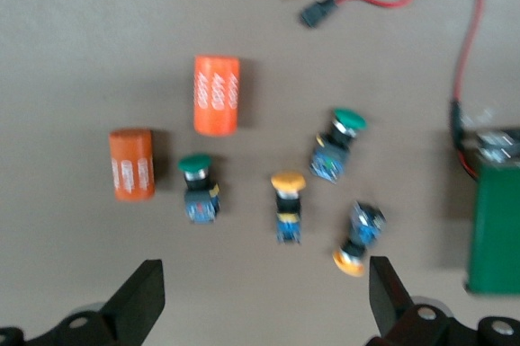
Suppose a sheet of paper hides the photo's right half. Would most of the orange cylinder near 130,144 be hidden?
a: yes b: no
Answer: b
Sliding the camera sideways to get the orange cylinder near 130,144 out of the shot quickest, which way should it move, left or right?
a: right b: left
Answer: a
